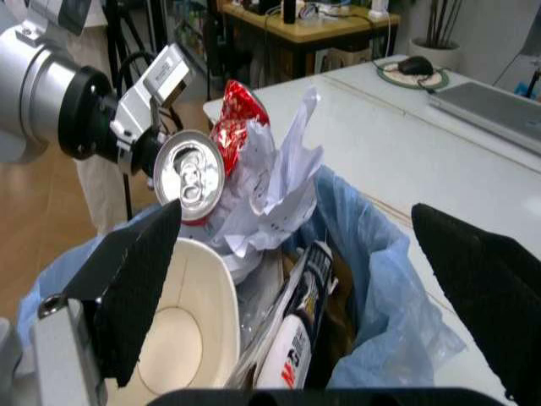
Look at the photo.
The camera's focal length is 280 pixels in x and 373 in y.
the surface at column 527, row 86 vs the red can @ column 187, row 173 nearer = red can @ column 187, row 173
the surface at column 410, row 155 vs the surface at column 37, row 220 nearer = surface at column 410, row 155
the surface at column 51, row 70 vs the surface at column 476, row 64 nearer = surface at column 51, row 70
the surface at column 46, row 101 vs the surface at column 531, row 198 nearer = surface at column 46, row 101
